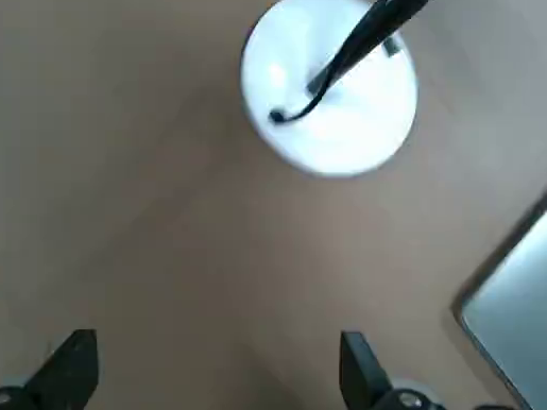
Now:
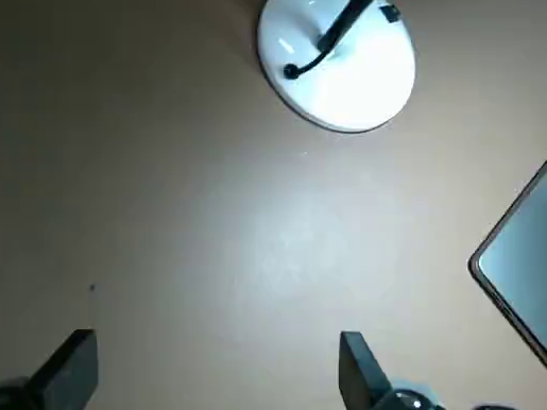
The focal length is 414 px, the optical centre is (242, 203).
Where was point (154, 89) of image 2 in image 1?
[124, 145]
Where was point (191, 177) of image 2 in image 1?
[164, 243]
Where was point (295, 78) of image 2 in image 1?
[282, 126]
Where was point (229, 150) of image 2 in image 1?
[207, 209]
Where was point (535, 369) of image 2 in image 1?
out of view
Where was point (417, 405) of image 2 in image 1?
on the gripper
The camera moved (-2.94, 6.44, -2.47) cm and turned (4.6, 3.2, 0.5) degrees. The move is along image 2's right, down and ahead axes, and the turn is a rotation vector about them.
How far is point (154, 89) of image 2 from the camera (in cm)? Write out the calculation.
Match in image 1: (124, 145)
Lens distortion: small
Corrected for the turn = (124, 145) rotated by (-4.6, -3.2, -0.5) degrees = (99, 179)
Parallax in y = 179 - 89 = 90 px
Pixels from centre = 179 - 203 = -24 px
Depth = (focal length * move down - pixels from centre * move ahead) / parallax = (414 * 6.44 - (-24) * (-2.47)) / 90 = (2666.16 - 59.28) / 90 = 2606.88 / 90 = 29.0 cm
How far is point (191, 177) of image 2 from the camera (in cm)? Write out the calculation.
Match in image 1: (164, 243)
Lens distortion: small
Corrected for the turn = (164, 243) rotated by (-4.6, -3.2, -0.5) degrees = (139, 278)
Parallax in y = 278 - 177 = 101 px
Pixels from centre = 278 - 203 = 75 px
Depth = (focal length * move down - pixels from centre * move ahead) / parallax = (414 * 6.44 - 75 * (-2.47)) / 101 = (2666.16 - (-185.25)) / 101 = 2851.41 / 101 = 28.2 cm
